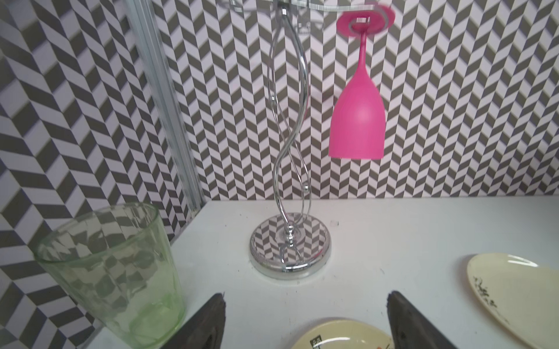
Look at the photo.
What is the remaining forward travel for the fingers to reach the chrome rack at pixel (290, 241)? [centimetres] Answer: About 21.1 centimetres.
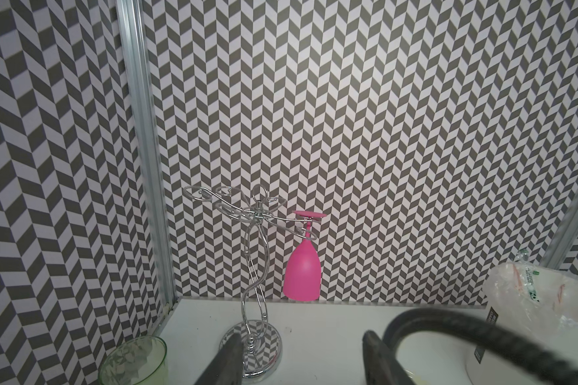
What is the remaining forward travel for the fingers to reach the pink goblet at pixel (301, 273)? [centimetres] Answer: About 29.5 centimetres.
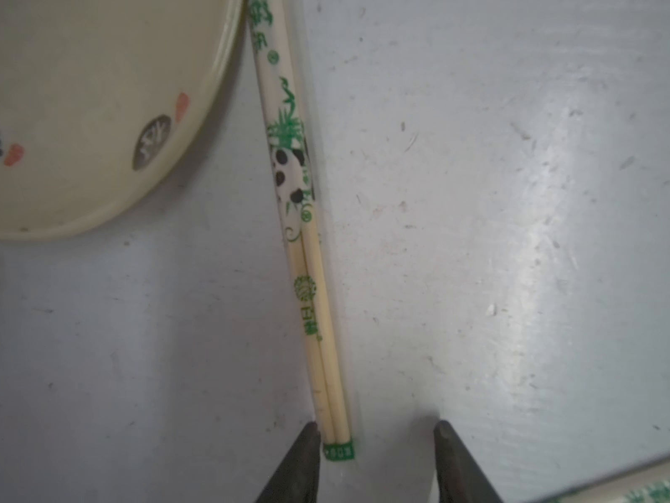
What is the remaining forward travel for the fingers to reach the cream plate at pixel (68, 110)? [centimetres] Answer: About 4.4 centimetres.
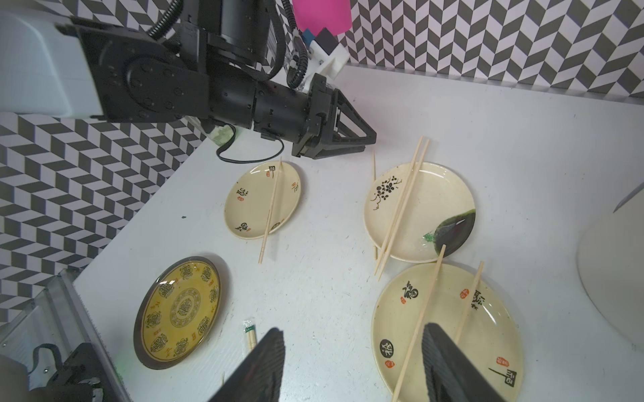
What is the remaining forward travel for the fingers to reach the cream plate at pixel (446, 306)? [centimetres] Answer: About 13.2 centimetres.
